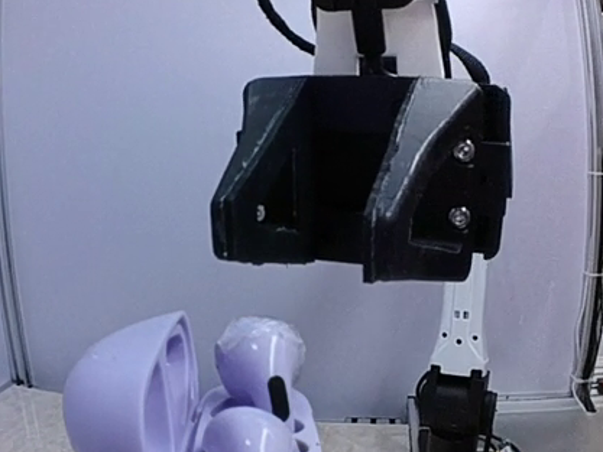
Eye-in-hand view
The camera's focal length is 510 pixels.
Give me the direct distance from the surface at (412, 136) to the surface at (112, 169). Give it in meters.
0.758 meters
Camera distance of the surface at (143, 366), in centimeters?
7.1 centimeters
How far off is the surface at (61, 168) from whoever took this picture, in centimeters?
81.9 centimeters
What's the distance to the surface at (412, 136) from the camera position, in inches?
5.3 inches
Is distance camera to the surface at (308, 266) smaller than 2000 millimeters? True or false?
True
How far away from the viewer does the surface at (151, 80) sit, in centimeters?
77.7 centimeters
